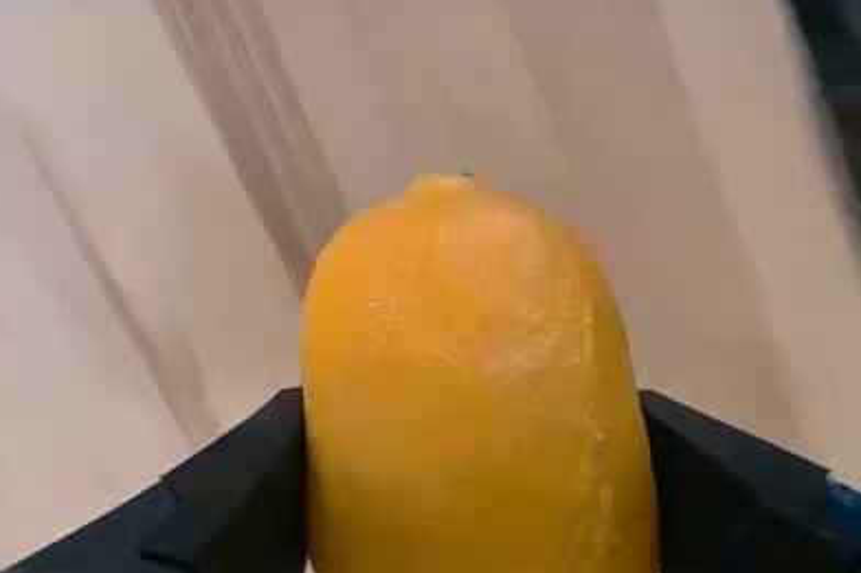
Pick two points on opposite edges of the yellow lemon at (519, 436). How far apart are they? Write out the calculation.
Actual size: about 4.3 cm
Edges: (308, 445), (644, 432)
Apparent size = sqrt((644 - 308)^2 + (445 - 432)^2) = 336 px
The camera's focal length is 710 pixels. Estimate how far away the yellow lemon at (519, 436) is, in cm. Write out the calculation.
Distance = focal length * actual size / apparent size = 710 * 4.3 / 336 = 9.1 cm
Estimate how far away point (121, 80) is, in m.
0.191
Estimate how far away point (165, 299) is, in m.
0.197
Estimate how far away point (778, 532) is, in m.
0.069
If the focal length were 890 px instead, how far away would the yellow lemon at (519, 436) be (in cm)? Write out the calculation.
Distance = focal length * actual size / apparent size = 890 * 4.3 / 336 = 11.4 cm
